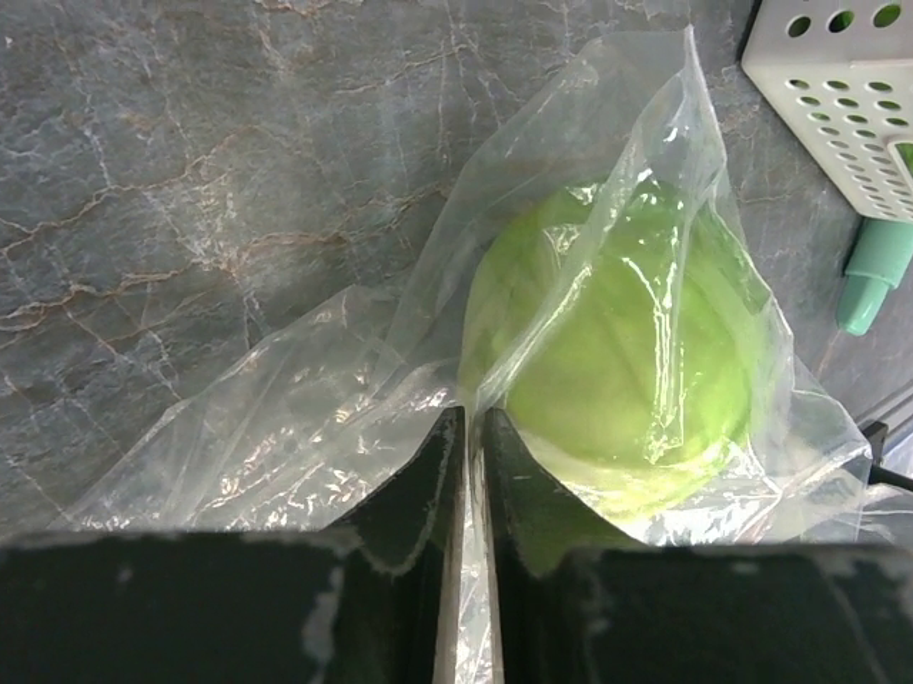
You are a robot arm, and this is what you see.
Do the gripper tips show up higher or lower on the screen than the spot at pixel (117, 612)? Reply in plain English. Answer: In the 2D image, the gripper tips appear higher than the spot at pixel (117, 612).
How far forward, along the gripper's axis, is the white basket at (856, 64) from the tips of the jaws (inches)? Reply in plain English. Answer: Around 5.4 inches forward.
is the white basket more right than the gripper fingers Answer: Yep
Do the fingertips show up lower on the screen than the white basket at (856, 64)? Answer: Yep.
